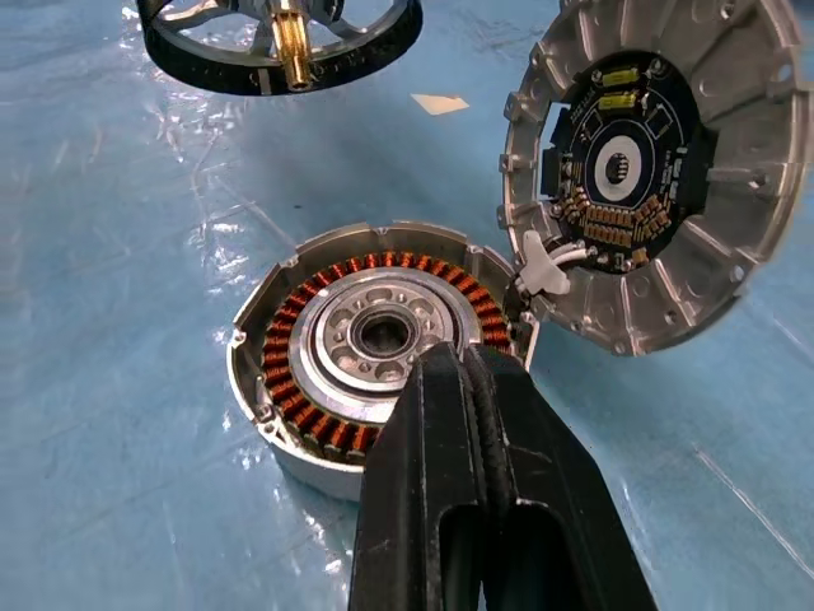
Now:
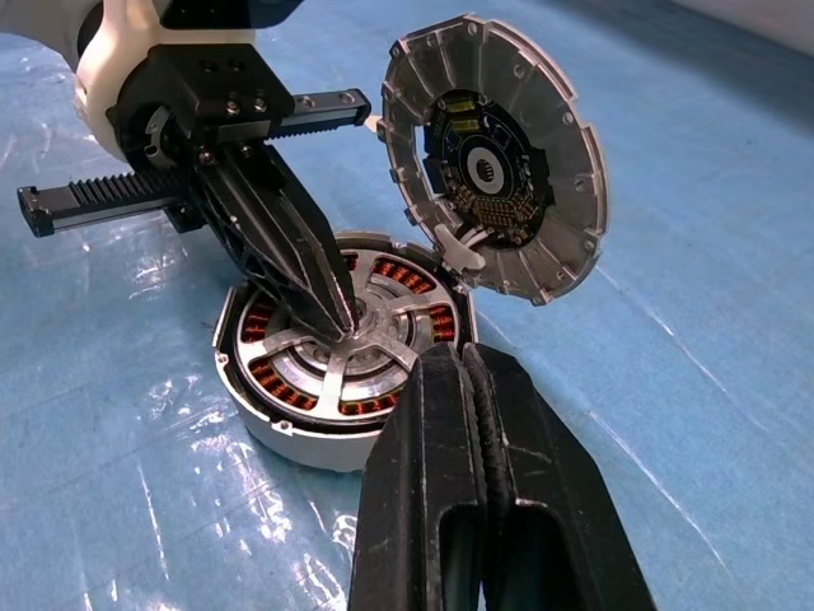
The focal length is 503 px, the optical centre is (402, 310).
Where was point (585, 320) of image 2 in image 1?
hidden
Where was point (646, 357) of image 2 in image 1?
[772, 383]
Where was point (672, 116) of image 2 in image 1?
hidden
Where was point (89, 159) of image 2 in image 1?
[135, 160]
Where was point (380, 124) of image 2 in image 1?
moved
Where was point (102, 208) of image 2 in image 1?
moved
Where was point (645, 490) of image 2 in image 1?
[781, 567]
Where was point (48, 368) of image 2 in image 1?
[81, 388]
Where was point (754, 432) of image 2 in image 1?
out of view
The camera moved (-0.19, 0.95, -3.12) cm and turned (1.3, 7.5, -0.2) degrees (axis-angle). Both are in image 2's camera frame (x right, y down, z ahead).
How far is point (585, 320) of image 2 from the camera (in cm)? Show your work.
In image 1: hidden, so can't triangulate
Depth by eye ≈ 23.3 cm
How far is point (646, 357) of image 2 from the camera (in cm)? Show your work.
In image 1: (772, 383)
Lens distortion: small
Corrected for the turn = (772, 383) rotated by (-1.3, -7.5, 0.2) degrees = (680, 389)
Parallax in x = 680 - 646 = 34 px
Pixels from centre = 680 - 402 = 278 px
Depth = (focal length · move right - pixels from centre · move ahead) / parallax = (503 · (-0.19) - 278 · (-3.12)) / 34 = (-95.57 - (-867.36)) / 34 = 771.79 / 34 = 22.7 cm
